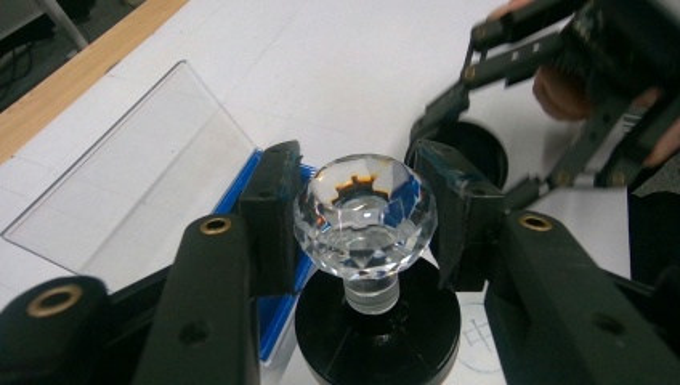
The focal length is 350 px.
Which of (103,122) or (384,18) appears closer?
(103,122)

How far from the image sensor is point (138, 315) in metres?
0.07

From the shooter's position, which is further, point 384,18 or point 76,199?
point 384,18

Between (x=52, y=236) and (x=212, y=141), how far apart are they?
11.8cm

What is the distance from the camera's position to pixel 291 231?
8.8 cm

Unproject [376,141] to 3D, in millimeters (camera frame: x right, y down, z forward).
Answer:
(30, -43, 294)

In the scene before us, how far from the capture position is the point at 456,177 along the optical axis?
88mm

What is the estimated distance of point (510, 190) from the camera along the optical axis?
0.586 feet

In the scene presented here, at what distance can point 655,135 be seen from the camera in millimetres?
155

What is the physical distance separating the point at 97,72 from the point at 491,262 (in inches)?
18.85

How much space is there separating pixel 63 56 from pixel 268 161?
196.5 cm

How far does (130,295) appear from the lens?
69 mm

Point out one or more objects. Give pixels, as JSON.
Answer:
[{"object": "clear faceted stamp knob", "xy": [364, 212]}]

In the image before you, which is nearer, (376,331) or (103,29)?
(376,331)

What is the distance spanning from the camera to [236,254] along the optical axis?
0.225 ft

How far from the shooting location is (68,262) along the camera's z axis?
18.3cm

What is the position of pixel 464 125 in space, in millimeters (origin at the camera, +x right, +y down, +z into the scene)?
(68, -37, 190)

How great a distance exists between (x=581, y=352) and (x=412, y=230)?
0.141 feet
